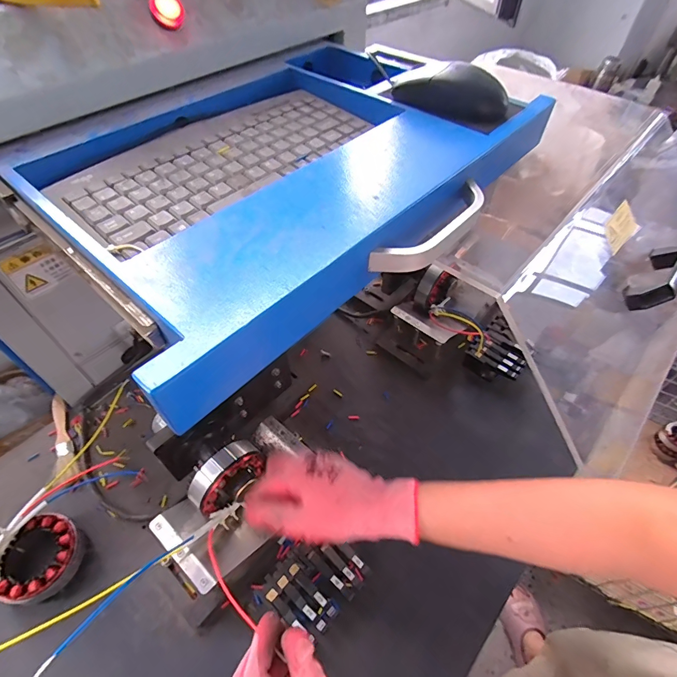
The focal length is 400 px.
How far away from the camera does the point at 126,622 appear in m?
0.430

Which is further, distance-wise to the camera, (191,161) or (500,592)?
(500,592)

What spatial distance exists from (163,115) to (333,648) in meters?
0.570

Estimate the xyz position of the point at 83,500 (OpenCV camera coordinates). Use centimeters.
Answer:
(-32.3, 20.5, 50.7)

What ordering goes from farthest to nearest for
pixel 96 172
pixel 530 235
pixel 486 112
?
1. pixel 530 235
2. pixel 486 112
3. pixel 96 172

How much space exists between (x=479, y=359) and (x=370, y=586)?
351mm

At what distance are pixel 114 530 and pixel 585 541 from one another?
508 mm

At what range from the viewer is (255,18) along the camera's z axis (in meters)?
0.448

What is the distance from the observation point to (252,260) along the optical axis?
0.840 ft

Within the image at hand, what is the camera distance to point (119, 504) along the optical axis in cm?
51.2

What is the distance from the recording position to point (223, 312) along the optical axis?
0.752ft

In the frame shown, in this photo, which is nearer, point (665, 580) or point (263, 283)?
point (263, 283)

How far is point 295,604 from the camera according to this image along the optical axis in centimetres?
42.1

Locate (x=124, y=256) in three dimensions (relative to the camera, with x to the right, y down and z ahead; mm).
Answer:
(-156, -60, 291)

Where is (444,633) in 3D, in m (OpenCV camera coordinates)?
(0.114, 0.317, 0.431)

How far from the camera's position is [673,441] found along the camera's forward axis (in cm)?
117.1

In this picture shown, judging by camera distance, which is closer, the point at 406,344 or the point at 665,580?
the point at 665,580

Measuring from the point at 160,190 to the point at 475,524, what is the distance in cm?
37.6

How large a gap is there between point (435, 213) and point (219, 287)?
21.3 cm

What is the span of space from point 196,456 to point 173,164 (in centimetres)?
31.0

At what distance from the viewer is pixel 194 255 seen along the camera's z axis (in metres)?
0.257

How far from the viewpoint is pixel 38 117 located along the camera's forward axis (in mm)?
339

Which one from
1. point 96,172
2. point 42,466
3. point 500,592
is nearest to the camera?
point 96,172
